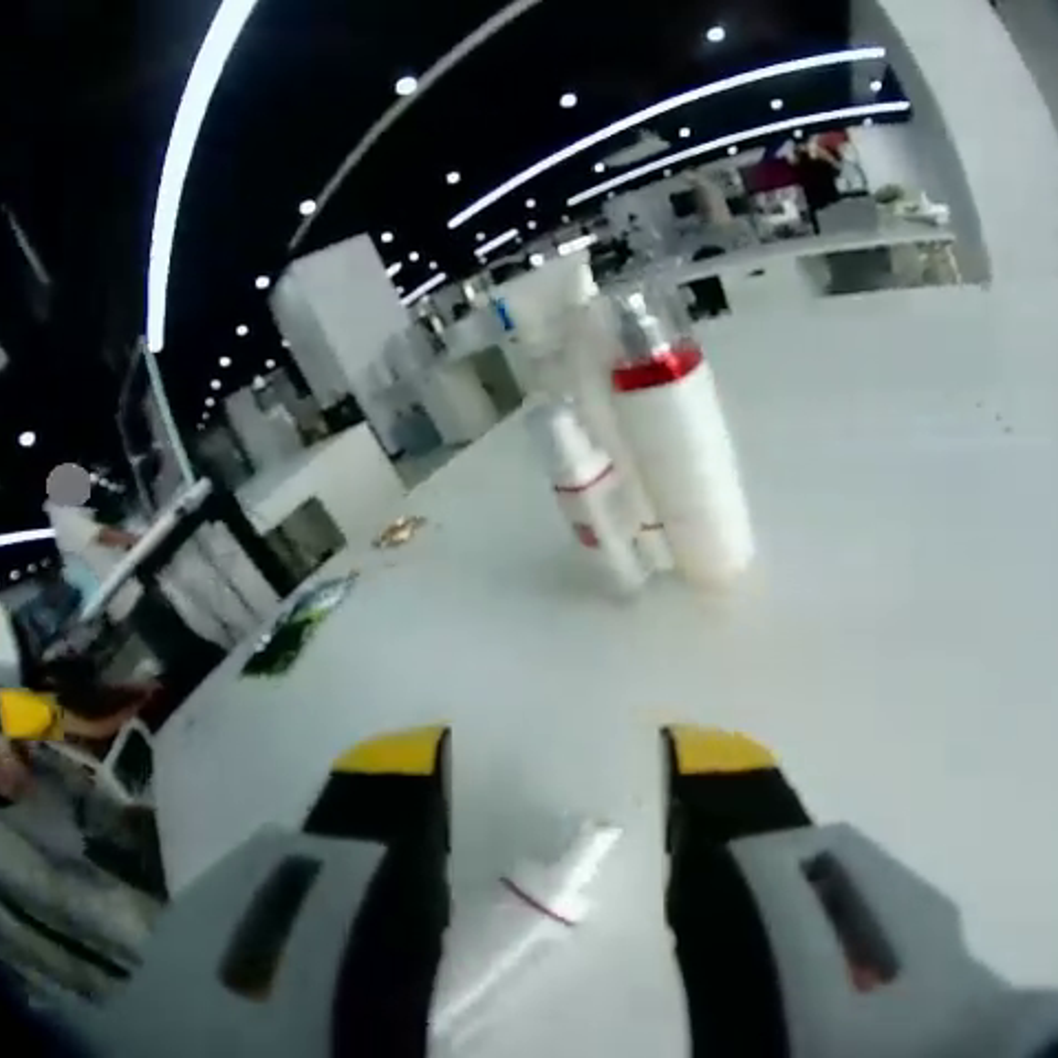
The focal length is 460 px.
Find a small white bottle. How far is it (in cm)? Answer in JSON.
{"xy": [594, 505], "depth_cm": 22.7}
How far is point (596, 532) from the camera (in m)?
0.23
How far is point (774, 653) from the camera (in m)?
0.19
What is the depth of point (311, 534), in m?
2.07
